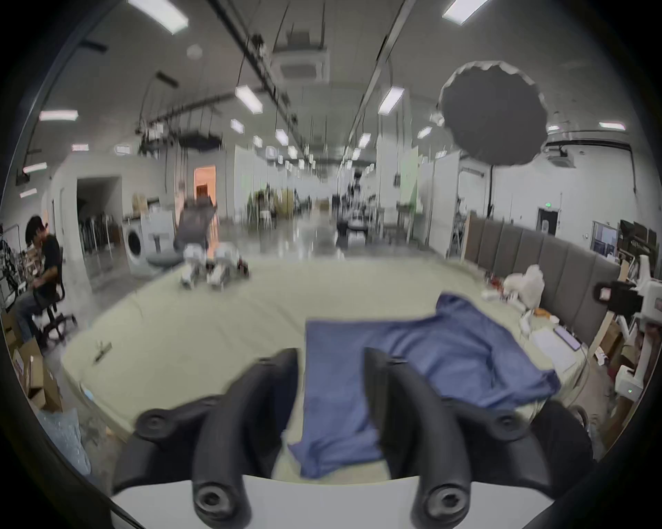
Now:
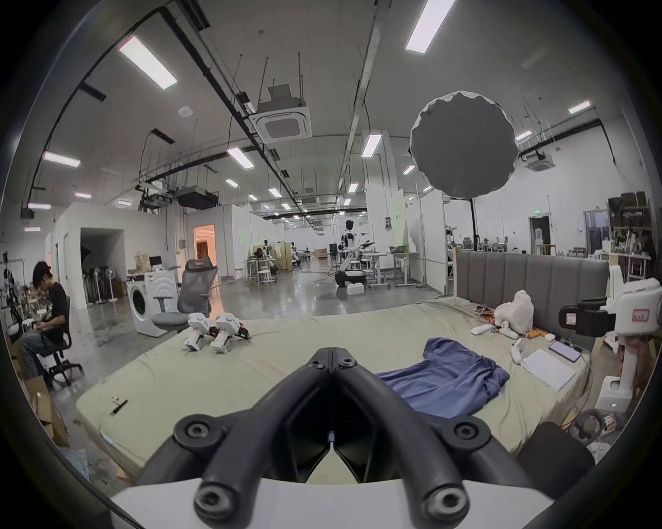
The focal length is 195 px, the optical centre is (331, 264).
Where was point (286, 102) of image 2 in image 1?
[305, 47]
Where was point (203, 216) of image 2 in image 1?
[205, 159]
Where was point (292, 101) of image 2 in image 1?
[312, 46]
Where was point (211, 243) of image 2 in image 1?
[212, 186]
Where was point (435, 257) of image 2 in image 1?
[442, 221]
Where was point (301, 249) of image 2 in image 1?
[303, 197]
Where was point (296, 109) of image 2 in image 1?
[315, 53]
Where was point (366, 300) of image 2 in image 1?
[366, 252]
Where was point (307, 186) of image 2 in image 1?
[315, 135]
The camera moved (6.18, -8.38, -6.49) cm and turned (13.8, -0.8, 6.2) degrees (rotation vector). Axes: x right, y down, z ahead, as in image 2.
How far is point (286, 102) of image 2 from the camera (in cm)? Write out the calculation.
Same point in image 1: (305, 47)
Lens distortion: too large to triangulate
Estimated depth ≈ 253.0 cm
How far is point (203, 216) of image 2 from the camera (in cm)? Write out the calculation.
Same point in image 1: (205, 159)
Lens distortion: too large to triangulate
Estimated depth ≈ 646.3 cm
